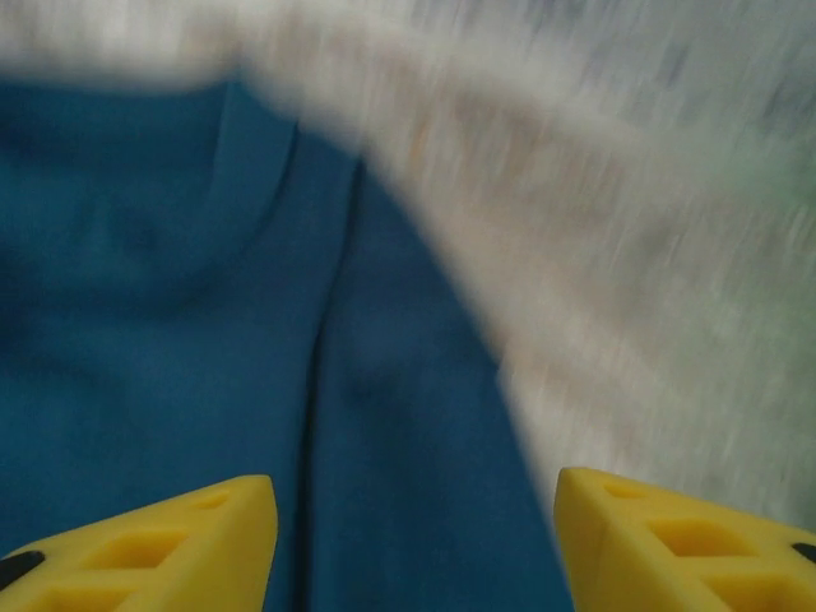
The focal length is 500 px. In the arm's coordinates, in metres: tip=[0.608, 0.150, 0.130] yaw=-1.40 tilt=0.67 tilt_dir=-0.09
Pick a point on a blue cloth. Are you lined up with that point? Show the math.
Blue cloth: pixel (225, 309)
Where the gripper would land if lowered straight down: (364, 453)
Gap right in the picture ≈ -0.051 m
Gap up in the picture ≈ 0.053 m
Picture right, in the arm's axes = (cos(yaw), sin(yaw)) = (cos(-1.40), sin(-1.40)) = (0.170, -0.985)
Picture up, in the arm's axes = (-sin(yaw), cos(yaw)) = (0.985, 0.170)
Move = gap right × picture right + gap up × picture up = -0.051 × (0.170, -0.985) + 0.053 × (0.985, 0.170) = (0.044, 0.059) m
New position = tip + move = (0.608, 0.150) + (0.044, 0.059) = (0.652, 0.209) m
Length of the move = √(0.044² + 0.059²) = 0.074 m
Lined up (within 0.02 m)? 0.074 ≥ 0.02, so no
